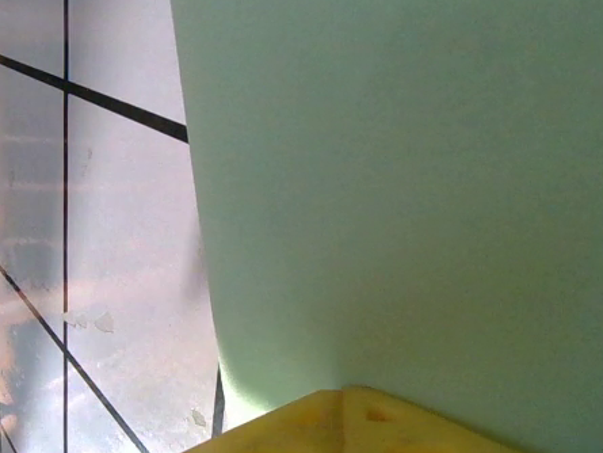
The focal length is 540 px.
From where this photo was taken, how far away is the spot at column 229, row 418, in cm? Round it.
13 centimeters

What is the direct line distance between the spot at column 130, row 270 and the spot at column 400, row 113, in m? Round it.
0.11 meters

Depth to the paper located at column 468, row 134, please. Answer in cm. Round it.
7 centimeters

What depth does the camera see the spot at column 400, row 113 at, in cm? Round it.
8 centimeters

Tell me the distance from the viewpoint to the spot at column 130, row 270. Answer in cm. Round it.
16 centimeters

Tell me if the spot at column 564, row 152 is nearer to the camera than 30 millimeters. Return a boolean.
false

